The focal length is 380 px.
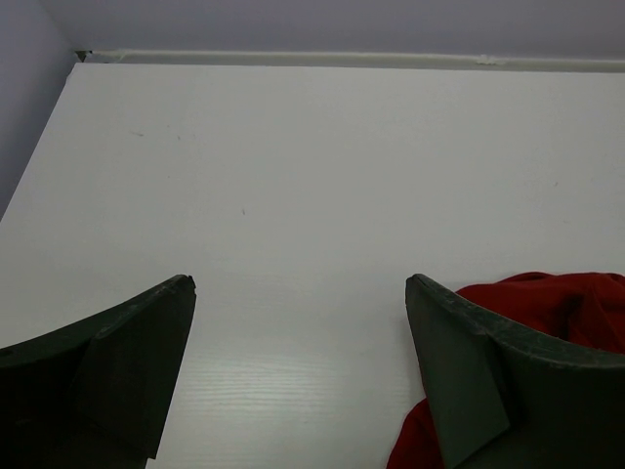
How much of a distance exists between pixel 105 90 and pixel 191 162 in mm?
190

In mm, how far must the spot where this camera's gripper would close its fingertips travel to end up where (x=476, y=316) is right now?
70

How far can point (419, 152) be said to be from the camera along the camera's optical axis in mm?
467

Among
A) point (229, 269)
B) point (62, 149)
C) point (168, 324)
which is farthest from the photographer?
point (62, 149)

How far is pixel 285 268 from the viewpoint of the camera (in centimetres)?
40.2

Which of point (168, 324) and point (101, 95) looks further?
point (101, 95)

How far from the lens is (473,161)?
46.0cm

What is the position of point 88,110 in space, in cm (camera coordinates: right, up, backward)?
(-30.6, 17.4, -51.0)

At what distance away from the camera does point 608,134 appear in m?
0.475

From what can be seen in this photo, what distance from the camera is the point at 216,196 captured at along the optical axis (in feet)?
1.457

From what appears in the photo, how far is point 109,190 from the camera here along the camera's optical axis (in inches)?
17.78

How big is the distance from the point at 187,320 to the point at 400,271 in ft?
0.946

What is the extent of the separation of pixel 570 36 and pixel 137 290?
0.644 meters

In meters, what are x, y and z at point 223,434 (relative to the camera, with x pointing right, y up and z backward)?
(-0.081, -0.170, -0.332)

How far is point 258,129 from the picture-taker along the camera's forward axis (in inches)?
19.28

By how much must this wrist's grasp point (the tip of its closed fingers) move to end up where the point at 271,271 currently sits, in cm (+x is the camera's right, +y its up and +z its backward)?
(-3.9, -1.6, -25.1)

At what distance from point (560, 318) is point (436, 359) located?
26.0cm

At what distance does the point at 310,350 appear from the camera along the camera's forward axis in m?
0.364

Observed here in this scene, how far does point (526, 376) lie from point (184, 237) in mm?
399

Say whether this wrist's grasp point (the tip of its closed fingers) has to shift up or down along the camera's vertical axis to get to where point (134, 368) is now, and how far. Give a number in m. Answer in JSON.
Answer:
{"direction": "down", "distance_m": 0.018}

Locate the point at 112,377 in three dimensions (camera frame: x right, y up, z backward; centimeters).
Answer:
(-4.9, -3.3, -9.1)

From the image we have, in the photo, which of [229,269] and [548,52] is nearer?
[229,269]

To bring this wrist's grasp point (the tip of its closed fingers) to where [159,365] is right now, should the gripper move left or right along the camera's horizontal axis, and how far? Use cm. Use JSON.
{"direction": "left", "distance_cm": 4.2}

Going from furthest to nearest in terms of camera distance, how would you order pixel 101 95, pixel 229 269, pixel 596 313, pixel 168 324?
pixel 101 95 → pixel 229 269 → pixel 596 313 → pixel 168 324

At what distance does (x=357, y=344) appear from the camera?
365 mm

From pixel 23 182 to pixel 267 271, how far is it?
326mm
